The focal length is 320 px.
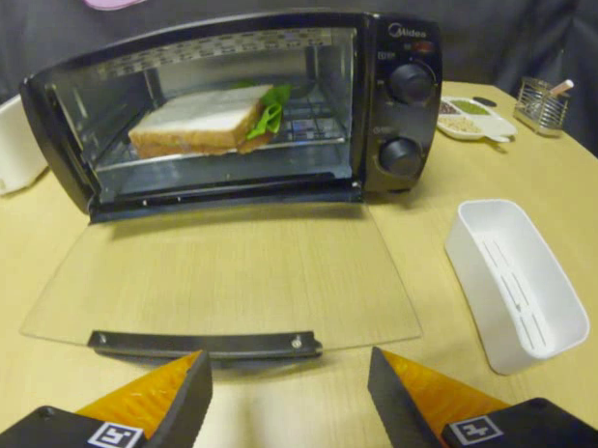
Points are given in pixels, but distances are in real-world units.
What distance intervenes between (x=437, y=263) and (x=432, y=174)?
0.139 m

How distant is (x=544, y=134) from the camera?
1.387 feet

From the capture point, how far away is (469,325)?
203mm

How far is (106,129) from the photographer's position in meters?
0.281

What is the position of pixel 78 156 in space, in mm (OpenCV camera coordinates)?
(-202, -73, 235)

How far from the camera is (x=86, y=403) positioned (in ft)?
0.535

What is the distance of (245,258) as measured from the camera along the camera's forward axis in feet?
0.852

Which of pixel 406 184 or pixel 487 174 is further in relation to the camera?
pixel 487 174

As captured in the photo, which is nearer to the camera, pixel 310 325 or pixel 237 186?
pixel 310 325

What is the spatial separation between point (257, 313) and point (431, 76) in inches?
9.58

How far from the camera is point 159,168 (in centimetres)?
29.2

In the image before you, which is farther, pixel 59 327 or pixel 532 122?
pixel 532 122

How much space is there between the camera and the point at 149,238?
28.0 centimetres

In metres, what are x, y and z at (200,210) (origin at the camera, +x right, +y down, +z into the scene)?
(-0.097, -0.016, 0.303)

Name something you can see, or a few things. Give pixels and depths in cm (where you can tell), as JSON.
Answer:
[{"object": "toaster oven", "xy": [236, 108], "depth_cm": 24.2}, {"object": "white boxy appliance", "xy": [0, 143]}, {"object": "wire basket", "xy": [539, 104]}, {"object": "round table", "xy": [285, 442], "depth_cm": 15.2}, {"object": "white oblong plastic tray", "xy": [516, 284], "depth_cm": 21.6}, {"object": "small divided dish", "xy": [473, 119], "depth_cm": 42.5}]

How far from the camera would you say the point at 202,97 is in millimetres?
277

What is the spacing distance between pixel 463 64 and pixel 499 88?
146mm

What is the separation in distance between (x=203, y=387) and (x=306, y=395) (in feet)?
0.286
